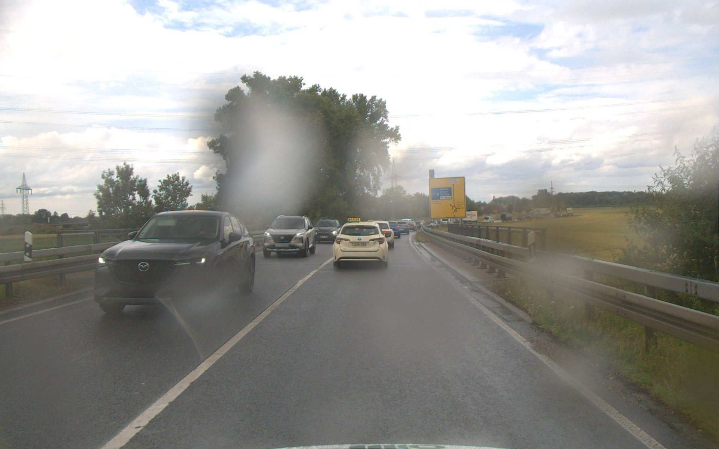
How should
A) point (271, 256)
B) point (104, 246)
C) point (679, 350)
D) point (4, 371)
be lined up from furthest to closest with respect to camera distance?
point (271, 256)
point (104, 246)
point (679, 350)
point (4, 371)

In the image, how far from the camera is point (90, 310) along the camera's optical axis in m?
10.4

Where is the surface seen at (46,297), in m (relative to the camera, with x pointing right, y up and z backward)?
(-6.24, -1.43, -11.84)

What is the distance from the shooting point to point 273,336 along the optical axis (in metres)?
8.12

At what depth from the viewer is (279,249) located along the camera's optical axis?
83.6 ft

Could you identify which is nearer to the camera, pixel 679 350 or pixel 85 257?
pixel 679 350

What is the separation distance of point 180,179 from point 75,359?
7095 centimetres

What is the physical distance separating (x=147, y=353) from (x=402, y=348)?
302 cm

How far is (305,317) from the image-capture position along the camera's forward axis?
9.73m

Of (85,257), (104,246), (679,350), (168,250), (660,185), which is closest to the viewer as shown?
(679,350)

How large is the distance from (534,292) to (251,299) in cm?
534

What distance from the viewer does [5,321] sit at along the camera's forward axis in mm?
9344

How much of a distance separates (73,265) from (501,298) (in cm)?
923

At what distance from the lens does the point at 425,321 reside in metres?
9.35

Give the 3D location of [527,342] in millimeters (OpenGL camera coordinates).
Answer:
(2044, -1464, -7604)

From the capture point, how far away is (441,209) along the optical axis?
69.0 metres

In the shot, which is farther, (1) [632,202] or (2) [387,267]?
(2) [387,267]

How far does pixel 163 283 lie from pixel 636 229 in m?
8.36

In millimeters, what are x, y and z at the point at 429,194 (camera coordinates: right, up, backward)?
(7312, 2906, -68818)

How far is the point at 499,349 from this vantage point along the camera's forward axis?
740 centimetres

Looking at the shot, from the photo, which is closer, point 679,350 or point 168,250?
point 679,350

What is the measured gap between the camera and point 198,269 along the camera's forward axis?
10.3 metres

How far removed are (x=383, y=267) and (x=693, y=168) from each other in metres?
11.2
